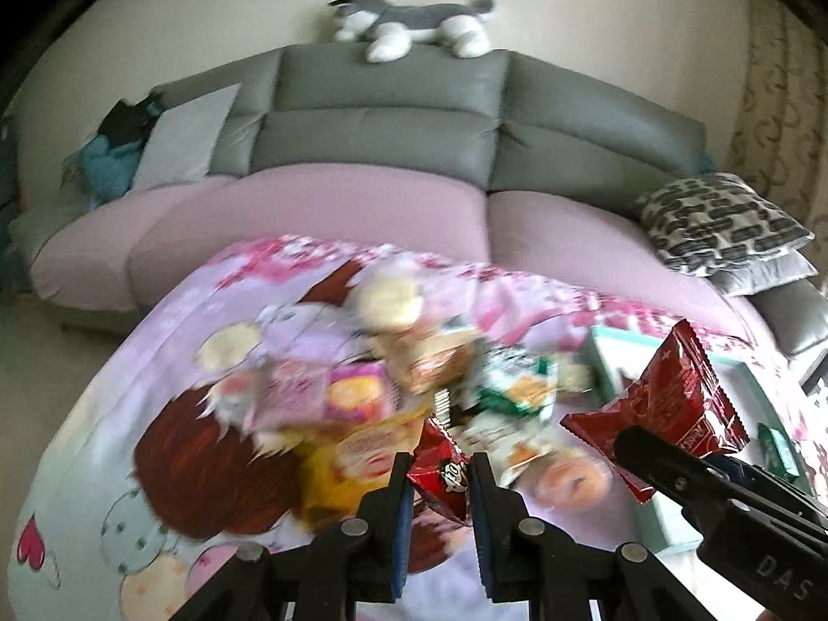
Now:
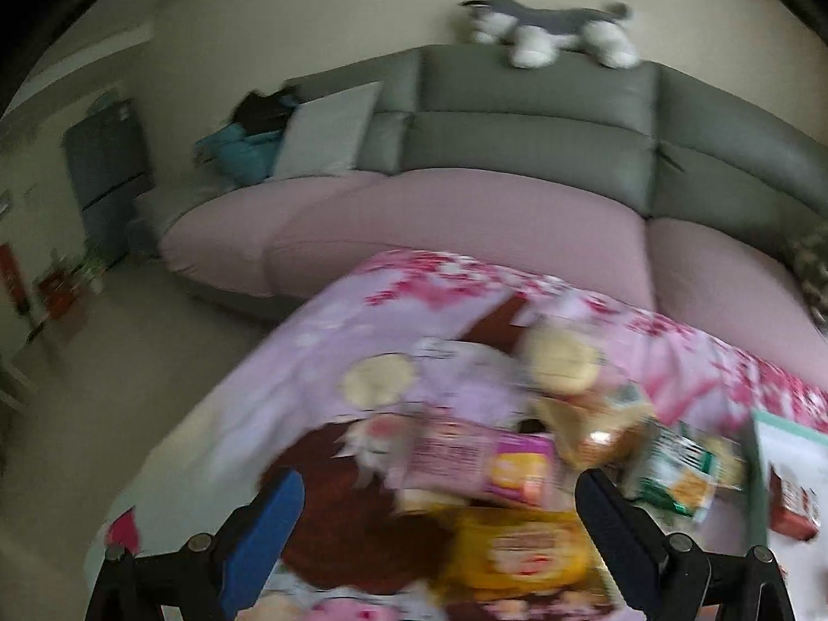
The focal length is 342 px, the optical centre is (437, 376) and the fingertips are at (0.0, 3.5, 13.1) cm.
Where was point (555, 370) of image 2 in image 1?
[380, 310]
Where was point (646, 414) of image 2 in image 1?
[474, 335]
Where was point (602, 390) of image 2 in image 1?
[429, 321]
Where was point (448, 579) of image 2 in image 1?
[312, 507]
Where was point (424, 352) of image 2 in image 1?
[269, 317]
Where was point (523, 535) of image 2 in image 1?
[364, 438]
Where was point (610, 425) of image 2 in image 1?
[438, 347]
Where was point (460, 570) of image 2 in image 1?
[316, 491]
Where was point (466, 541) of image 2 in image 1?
[317, 461]
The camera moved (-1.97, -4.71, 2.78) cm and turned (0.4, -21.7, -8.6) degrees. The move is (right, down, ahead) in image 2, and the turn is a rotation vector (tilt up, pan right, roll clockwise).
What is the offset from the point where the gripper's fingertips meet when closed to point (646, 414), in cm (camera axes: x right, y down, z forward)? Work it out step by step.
In image 1: (474, 335)
Lens distortion: too large to triangulate
Depth ~ 22.3 cm
Right of the camera ~ 15.8 cm
Down from the camera ~ 2.9 cm
From the fingertips = (right, down, depth) - fingertips = (15.8, 2.9, 22.3) - (0.0, 3.5, 13.1) = (15.8, -0.6, 9.2) cm
Between the fingers? no
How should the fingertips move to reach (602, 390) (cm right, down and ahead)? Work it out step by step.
In image 1: (429, 321)
Lens distortion: small
Without the rotation = (429, 321) rotated by (-0.4, 21.7, 8.6) degrees = (572, 329)
Disparity in y = 329 - 390 = -61 px
Pixels from centre = 329 - 376 = -47 px
Depth = (focal length * move down - pixels from centre * move ahead) / disparity = (342 * (-4.71) - (-47) * 2.78) / (-61) = (-1610.82 - (-130.66)) / (-61) = -1480.16 / (-61) = 24.3 cm
Right of the camera ~ 12.9 cm
Down from the camera ~ 1.1 cm
From the fingertips = (right, down, depth) - fingertips = (12.9, 1.1, 24.3) - (0.0, 3.5, 13.1) = (12.9, -2.4, 11.2) cm
Between the fingers? no
